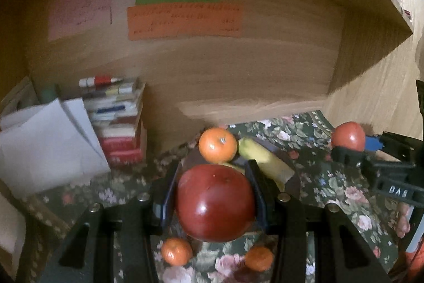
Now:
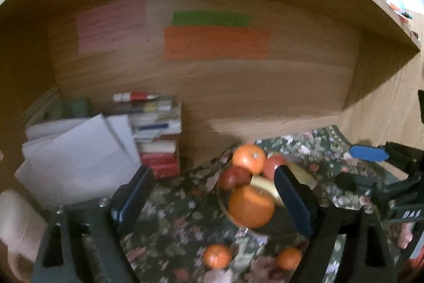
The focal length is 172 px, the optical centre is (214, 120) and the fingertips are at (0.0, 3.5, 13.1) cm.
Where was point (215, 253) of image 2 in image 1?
[172, 247]
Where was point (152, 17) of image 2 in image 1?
out of view
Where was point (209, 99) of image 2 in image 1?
[176, 80]
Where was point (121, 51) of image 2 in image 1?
[86, 35]
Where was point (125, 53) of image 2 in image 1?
[90, 36]
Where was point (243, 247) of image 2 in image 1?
[207, 243]
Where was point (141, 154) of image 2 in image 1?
[101, 139]
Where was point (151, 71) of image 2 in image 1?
[115, 53]
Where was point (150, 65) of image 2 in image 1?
[114, 47]
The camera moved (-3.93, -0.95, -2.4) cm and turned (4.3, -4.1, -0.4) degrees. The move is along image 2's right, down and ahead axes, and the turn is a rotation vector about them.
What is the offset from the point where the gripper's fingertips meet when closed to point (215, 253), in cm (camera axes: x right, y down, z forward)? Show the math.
Match in image 1: (172, 247)
Lens distortion: too large to triangulate
Depth ≈ 16.8 cm
Right of the camera ≈ 0.2 cm
Down from the camera ≈ 16.5 cm
Offset = (right, down, depth) − fingertips = (0.2, 16.5, 16.8) − (0.0, 3.5, 13.1) = (0.2, 13.0, 3.7) cm
Between the fingers? no
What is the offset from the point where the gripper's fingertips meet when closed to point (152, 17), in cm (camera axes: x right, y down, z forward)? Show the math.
Match in image 1: out of view, so can't triangulate
Depth ≈ 24.4 cm
Right of the camera ≈ -10.5 cm
Down from the camera ≈ -17.7 cm
Offset = (right, down, depth) − fingertips = (-10.5, -17.7, 24.4) − (0.0, 3.5, 13.1) = (-10.5, -21.2, 11.3) cm
Between the fingers? no
